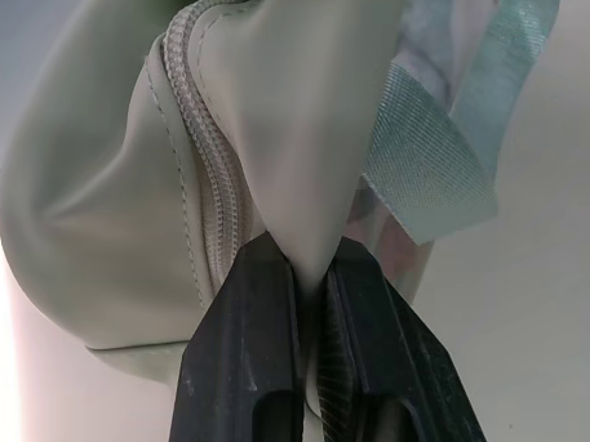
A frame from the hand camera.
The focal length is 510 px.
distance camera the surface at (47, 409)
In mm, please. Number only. 216
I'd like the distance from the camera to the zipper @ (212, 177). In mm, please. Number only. 97
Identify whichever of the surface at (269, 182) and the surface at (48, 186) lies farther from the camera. surface at (48, 186)
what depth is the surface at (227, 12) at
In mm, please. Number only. 94
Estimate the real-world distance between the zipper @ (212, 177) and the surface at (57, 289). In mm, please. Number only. 54
